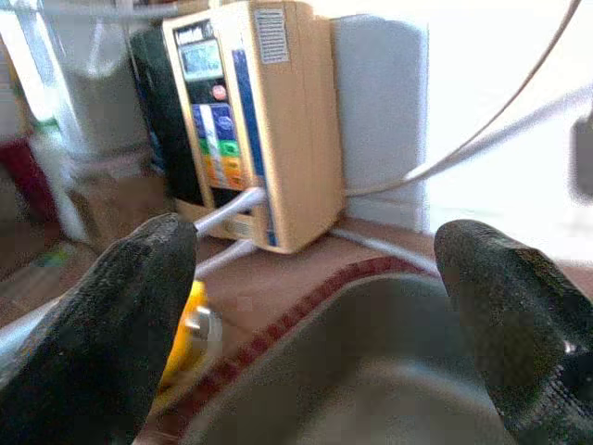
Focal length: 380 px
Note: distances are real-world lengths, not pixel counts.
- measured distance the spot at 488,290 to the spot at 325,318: 34.4 cm
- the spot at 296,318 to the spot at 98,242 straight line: 31.4 cm
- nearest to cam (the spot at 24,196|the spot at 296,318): the spot at 296,318
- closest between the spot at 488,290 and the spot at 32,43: the spot at 488,290
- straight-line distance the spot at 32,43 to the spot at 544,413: 58.6 cm
